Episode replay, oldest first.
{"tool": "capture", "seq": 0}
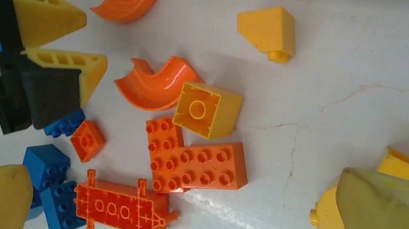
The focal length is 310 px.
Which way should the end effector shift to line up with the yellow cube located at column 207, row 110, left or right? Right, I think.
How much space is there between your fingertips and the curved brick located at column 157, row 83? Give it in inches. About 7 in from the curved brick located at column 157, row 83.
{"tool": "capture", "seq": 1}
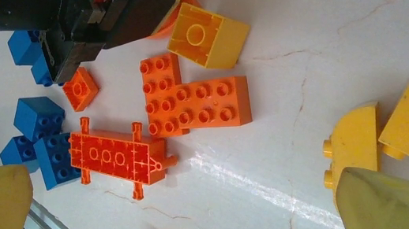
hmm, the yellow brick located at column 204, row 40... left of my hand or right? Looks like right.
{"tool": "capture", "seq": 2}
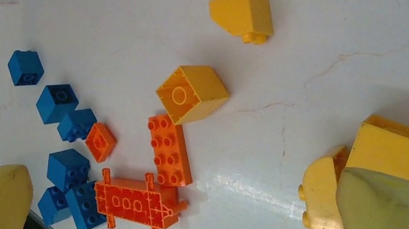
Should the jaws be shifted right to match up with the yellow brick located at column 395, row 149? yes
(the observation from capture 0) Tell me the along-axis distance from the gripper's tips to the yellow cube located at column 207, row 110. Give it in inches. It's 4 in.
